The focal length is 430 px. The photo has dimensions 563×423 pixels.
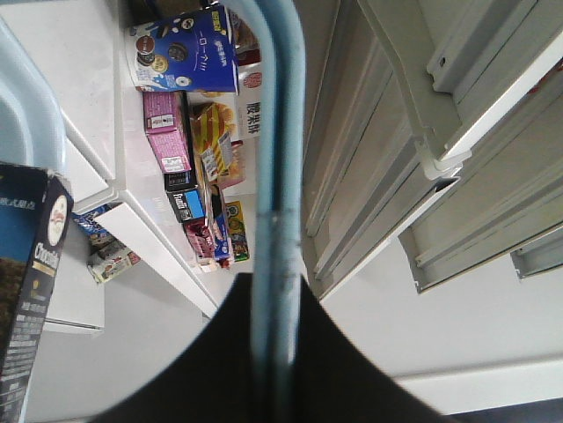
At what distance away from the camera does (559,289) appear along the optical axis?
4.239ft

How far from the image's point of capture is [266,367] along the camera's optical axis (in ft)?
0.26

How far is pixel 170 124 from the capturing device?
47.0cm

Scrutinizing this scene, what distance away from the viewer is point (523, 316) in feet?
4.17

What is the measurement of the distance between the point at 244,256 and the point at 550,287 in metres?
0.94

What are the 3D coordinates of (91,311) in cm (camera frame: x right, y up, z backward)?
(-43.6, -28.8, -106.1)

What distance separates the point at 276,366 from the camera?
79 millimetres

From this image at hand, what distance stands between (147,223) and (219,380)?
0.38 m

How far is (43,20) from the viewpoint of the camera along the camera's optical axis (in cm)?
24.4

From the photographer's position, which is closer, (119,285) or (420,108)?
(420,108)

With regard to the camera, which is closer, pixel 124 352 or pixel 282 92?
pixel 282 92

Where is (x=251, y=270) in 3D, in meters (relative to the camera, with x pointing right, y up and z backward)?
(-0.062, -0.243, -1.363)

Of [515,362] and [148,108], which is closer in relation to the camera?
[148,108]

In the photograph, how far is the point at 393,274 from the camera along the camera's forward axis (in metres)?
1.32

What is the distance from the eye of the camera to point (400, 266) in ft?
4.34

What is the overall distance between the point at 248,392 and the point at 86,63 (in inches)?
12.13

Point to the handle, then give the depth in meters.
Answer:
(281, 132), 0.086 meters

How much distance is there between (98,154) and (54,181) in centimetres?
13.7
